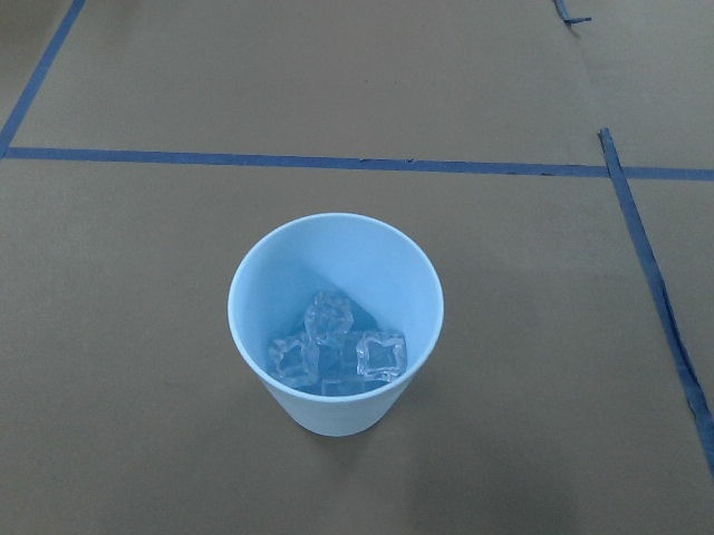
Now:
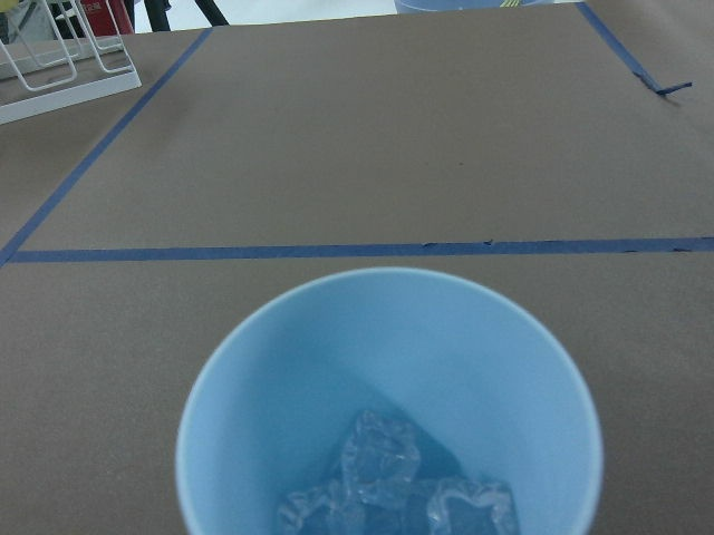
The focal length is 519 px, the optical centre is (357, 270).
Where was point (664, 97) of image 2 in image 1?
[569, 27]
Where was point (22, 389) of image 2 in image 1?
[53, 269]
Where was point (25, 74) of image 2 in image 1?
out of view
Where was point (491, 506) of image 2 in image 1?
[393, 345]
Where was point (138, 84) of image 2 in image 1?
out of view
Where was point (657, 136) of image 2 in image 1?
[554, 68]
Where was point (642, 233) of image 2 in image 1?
[523, 158]
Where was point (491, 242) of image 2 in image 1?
[412, 160]
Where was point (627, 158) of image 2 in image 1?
[526, 88]
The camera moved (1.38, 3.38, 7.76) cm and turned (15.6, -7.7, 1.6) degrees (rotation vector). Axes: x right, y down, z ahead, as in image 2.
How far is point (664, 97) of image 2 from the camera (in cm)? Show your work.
Same point in image 1: (569, 27)
Lens distortion: small
Corrected for the turn = (569, 27) rotated by (-15.6, 7.7, -1.6) degrees = (628, 167)
Shift in y = 167 - 97 = 70 px
Pixels from centre = 167 - 270 = -103 px
Depth = (focal length × move down - pixels from centre × move ahead) / shift = (519 × 3.38 - (-103) × 7.76) / 70 = (1754.22 - (-799.28)) / 70 = 2553.5 / 70 = 36.5 cm
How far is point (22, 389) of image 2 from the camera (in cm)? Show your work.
Same point in image 1: (53, 269)
Lens distortion: small
Corrected for the turn = (53, 269) rotated by (-15.6, 7.7, -1.6) degrees = (133, 417)
Shift in x = 133 - 22 = 111 px
Pixels from centre = 133 - 357 = -224 px
Depth = (focal length × move right - pixels from centre × move ahead) / shift = (519 × 1.38 - (-224) × 7.76) / 111 = (716.22 - (-1738.24)) / 111 = 2454.46 / 111 = 22.1 cm
